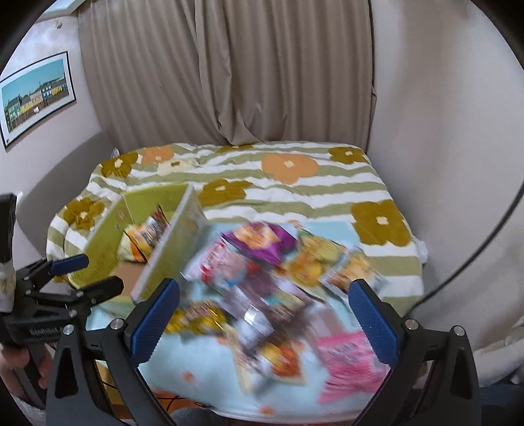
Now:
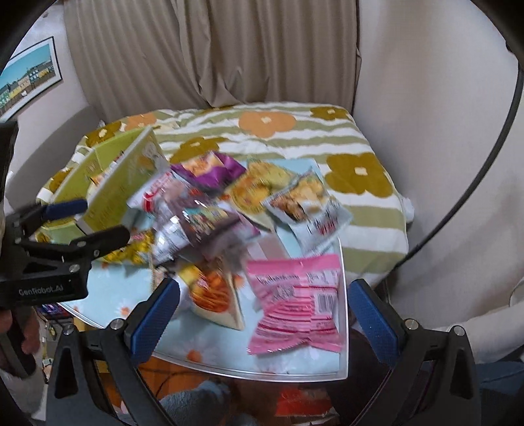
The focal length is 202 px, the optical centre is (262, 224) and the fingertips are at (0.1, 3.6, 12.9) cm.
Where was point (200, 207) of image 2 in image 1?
[275, 294]
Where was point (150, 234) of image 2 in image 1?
[217, 312]
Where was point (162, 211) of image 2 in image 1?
[238, 298]
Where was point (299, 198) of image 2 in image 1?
[351, 275]
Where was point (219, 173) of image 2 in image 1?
[277, 249]
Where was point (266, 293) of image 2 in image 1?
[334, 361]
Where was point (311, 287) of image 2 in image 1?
[368, 353]
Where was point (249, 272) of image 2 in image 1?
[319, 345]
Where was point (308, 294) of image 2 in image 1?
[366, 358]
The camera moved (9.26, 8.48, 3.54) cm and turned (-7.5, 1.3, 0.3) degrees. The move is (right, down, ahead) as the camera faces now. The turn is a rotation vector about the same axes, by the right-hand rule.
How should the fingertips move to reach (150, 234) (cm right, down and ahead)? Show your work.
Same point in image 1: (217, 312)
Lens distortion: too large to triangulate
Depth by eye ≈ 27.8 cm
Right of the camera ≈ -17.5 cm
Down from the camera ≈ 1.6 cm
Offset = (right, down, depth) - fingertips = (-17.5, 1.6, 27.8) - (0.1, 3.6, 12.9) = (-17.6, -2.0, 14.9) cm
Between the fingers? no
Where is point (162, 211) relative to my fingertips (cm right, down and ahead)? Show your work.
Same point in image 1: (238, 298)
Lens distortion: too large to triangulate
Depth by eye ≈ 23.7 cm
Right of the camera ≈ -12.9 cm
Down from the camera ≈ -1.6 cm
Offset = (right, down, depth) - fingertips = (-12.9, -1.6, 23.7) - (0.1, 3.6, 12.9) = (-13.0, -5.2, 10.8) cm
Between the fingers? no
